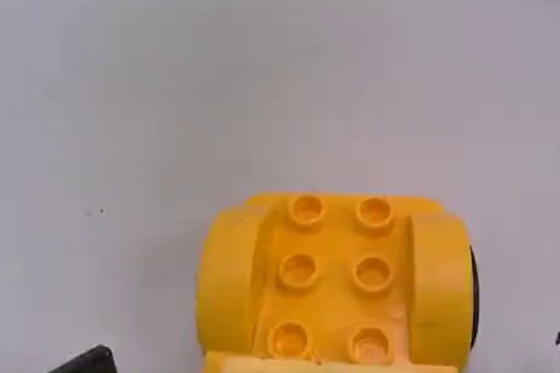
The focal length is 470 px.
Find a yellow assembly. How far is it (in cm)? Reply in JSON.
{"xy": [337, 309], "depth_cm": 9.8}
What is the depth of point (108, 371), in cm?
9.1
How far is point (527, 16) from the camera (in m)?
0.198
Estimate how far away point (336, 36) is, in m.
0.193
